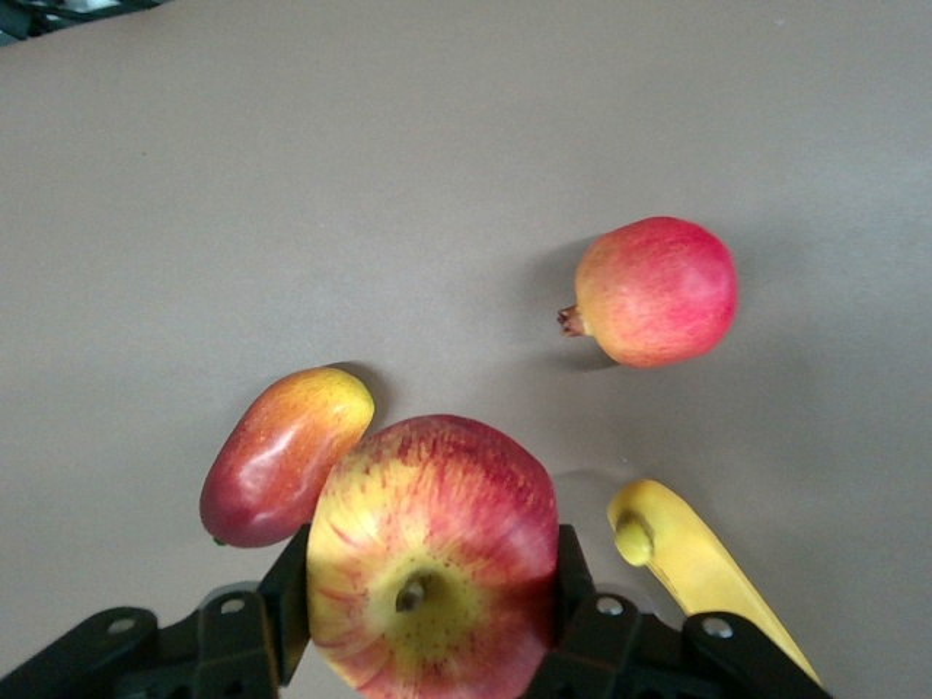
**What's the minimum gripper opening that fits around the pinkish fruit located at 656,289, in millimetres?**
77 millimetres

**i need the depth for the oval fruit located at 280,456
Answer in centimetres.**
29.4 centimetres

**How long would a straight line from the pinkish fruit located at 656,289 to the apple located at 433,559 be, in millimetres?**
172 millimetres

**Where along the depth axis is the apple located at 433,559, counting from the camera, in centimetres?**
12.7 centimetres

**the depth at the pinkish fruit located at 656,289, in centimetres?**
25.1 centimetres

